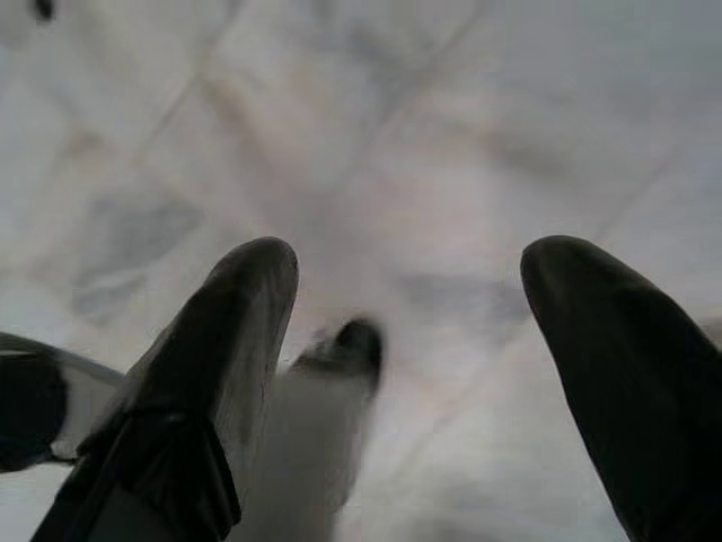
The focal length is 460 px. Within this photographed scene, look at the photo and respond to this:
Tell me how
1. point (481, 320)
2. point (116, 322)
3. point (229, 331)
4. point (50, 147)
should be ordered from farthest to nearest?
point (50, 147) > point (116, 322) > point (481, 320) > point (229, 331)

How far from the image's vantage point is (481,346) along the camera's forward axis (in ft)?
1.96

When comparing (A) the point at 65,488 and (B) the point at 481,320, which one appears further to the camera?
(B) the point at 481,320

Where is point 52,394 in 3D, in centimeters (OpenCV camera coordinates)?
(-22.5, 9.5, 32.8)

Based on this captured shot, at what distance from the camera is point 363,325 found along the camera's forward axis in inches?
24.27

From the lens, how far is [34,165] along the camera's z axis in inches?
32.85

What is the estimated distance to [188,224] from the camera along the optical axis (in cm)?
68.2

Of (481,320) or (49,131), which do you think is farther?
(49,131)

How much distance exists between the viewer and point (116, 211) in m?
0.76

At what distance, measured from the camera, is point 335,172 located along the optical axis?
61.6 cm

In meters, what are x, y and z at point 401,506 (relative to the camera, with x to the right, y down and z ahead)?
(0.054, 0.331, 0.620)

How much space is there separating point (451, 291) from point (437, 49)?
31.8 centimetres

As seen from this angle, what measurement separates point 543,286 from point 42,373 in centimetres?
36.1

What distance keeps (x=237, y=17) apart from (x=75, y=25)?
39.3cm

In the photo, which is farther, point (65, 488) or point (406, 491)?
point (406, 491)

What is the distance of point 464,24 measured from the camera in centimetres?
58.7

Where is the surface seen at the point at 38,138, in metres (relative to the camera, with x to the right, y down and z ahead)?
(-0.599, -0.234, 0.840)

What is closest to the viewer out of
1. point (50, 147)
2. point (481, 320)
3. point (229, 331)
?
point (229, 331)

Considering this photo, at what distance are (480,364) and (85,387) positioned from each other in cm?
44.8

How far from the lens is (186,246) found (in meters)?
0.68

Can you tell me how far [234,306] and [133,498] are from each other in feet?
0.11

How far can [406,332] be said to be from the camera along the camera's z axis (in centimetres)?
61.1

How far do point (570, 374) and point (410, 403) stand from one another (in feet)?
1.85
